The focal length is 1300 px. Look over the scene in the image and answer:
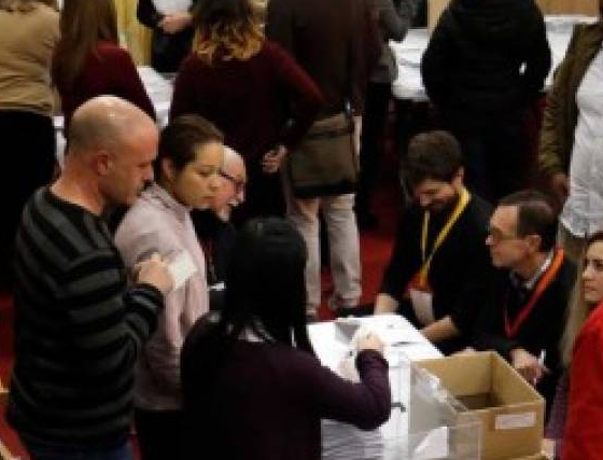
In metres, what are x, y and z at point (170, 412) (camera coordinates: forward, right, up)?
(3.52, -0.35, -0.49)

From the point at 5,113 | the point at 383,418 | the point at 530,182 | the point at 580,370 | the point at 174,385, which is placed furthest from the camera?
the point at 530,182

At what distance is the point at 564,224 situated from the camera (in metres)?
4.62

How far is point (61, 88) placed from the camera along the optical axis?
492cm

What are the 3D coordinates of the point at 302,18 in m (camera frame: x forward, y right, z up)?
(5.16, 0.00, 0.84)

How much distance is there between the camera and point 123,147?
3.09 metres

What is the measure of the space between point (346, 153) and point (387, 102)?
149 cm

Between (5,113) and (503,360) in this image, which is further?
(5,113)

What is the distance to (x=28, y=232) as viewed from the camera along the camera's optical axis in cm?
309

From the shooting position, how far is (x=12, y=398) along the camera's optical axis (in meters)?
3.30

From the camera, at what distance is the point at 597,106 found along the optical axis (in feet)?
14.2

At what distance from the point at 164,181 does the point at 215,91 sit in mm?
1246

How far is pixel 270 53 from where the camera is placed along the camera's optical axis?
15.7 feet

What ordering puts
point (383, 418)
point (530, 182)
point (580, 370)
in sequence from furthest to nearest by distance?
point (530, 182) → point (383, 418) → point (580, 370)

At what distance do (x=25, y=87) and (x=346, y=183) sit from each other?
4.55ft

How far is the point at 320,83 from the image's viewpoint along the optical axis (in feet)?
17.2

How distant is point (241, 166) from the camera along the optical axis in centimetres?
431

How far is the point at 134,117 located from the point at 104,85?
1.78 metres

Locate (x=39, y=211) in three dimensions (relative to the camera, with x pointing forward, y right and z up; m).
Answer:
(3.09, -0.62, 0.04)

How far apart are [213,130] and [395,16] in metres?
3.06

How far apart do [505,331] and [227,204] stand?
96cm

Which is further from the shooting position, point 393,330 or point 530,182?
point 530,182

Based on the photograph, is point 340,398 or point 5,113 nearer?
point 340,398
